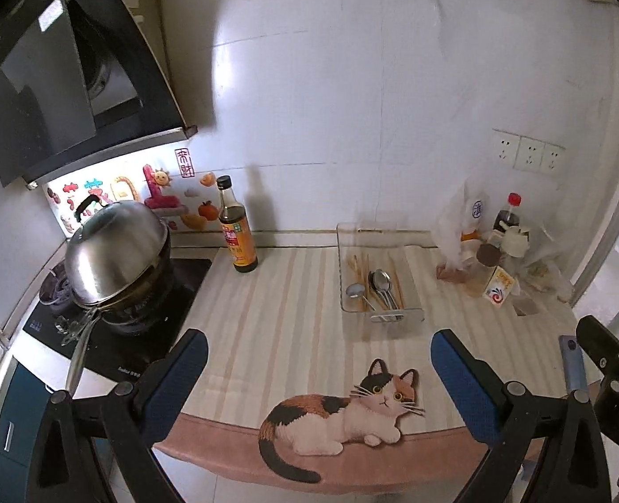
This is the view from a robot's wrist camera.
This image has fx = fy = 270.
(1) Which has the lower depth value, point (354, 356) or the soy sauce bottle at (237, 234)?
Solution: Point (354, 356)
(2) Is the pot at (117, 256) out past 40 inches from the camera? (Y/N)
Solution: N
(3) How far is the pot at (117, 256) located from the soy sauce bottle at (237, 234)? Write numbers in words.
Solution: Eleven inches
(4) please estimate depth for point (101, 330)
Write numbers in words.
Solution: Twenty-one inches
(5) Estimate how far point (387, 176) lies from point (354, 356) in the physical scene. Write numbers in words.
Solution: Sixteen inches
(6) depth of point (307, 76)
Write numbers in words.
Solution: Eighteen inches
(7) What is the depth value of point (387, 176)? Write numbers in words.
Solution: Twenty-four inches
